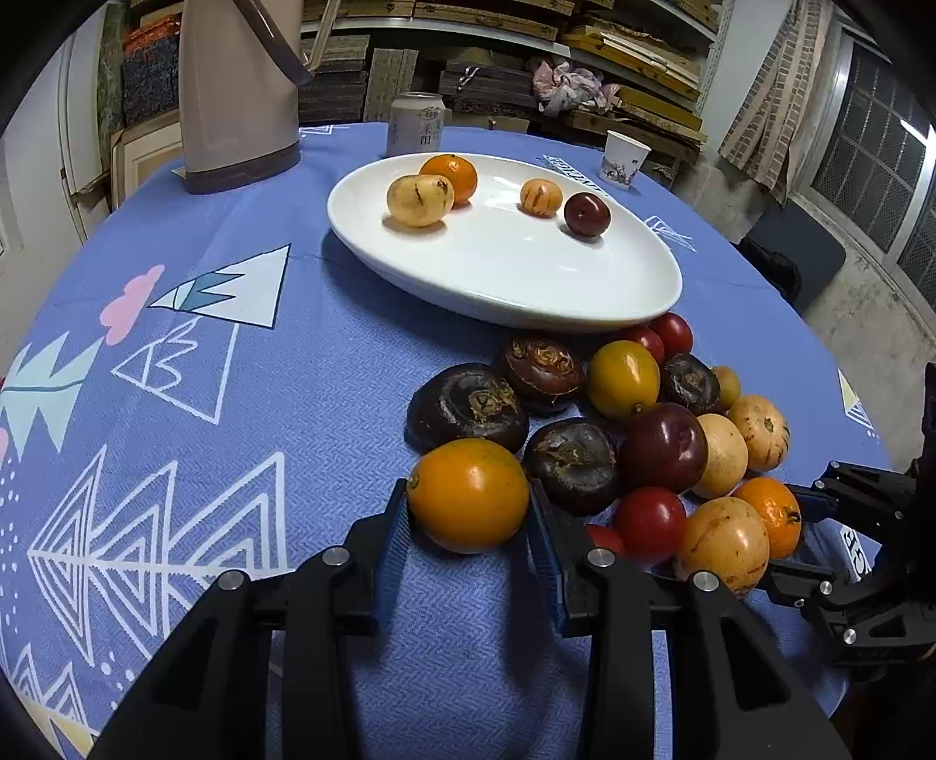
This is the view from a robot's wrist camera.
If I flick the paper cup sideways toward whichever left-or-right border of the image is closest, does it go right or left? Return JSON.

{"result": "right"}

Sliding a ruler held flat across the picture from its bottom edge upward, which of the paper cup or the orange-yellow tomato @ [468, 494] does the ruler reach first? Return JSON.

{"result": "the orange-yellow tomato"}

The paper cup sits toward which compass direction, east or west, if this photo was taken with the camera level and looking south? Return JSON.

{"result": "west"}

